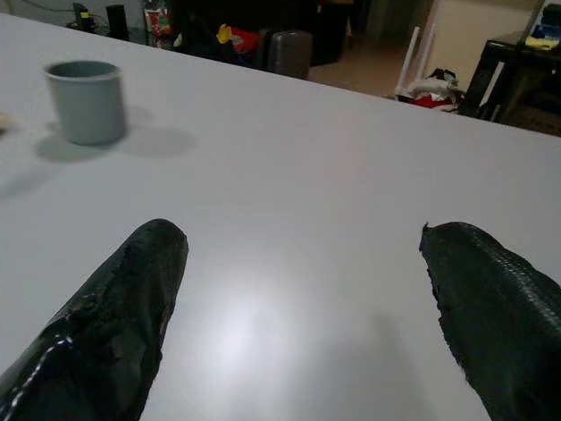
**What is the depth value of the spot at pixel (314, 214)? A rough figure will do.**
330mm

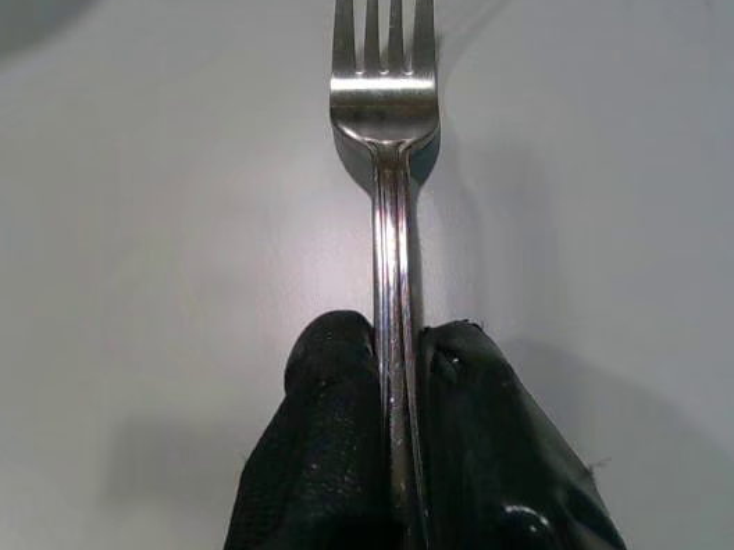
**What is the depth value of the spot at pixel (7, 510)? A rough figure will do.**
97mm

